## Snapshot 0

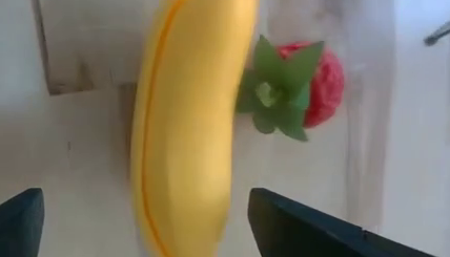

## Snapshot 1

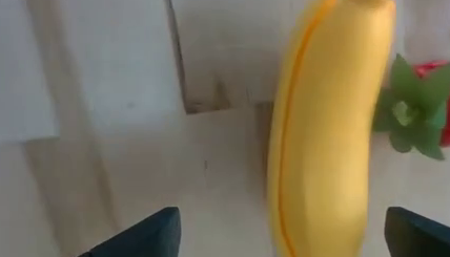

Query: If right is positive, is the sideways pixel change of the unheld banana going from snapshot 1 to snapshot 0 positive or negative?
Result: Negative
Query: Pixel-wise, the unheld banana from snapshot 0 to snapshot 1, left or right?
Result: Right
